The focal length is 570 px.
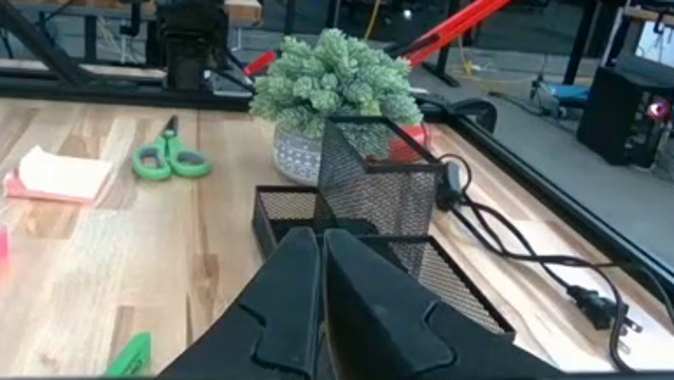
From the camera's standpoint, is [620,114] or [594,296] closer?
[594,296]

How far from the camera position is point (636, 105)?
3395mm

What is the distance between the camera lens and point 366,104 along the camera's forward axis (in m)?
0.51

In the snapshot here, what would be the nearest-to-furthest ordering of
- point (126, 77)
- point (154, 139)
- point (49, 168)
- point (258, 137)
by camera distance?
point (49, 168), point (154, 139), point (258, 137), point (126, 77)

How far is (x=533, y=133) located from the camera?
3861mm

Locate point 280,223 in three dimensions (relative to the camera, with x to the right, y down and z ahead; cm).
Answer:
(-4.7, 2.7, 47.1)

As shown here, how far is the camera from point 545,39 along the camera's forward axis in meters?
5.10

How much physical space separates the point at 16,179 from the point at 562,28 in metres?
5.22

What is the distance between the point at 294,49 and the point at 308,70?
0.03 meters

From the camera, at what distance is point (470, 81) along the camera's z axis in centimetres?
501.5

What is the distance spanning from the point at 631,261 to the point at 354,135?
0.25m

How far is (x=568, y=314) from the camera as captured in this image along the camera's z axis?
1.417ft

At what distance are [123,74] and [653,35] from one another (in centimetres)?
382.2

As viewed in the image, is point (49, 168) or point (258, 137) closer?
point (49, 168)

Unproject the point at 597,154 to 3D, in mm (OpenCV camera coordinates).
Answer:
(1571, -218, 3618)

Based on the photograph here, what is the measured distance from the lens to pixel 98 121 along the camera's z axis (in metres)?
0.63

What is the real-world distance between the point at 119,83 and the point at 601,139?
3492 millimetres

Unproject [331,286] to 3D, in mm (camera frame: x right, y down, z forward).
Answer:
(-1, 16, 95)

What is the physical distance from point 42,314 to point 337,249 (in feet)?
1.00

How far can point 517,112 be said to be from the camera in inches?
167.69

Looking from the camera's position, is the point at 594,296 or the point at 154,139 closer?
the point at 594,296

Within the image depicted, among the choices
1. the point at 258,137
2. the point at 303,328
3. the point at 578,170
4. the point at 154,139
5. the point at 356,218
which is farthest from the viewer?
the point at 578,170

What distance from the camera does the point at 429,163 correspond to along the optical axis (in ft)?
1.25
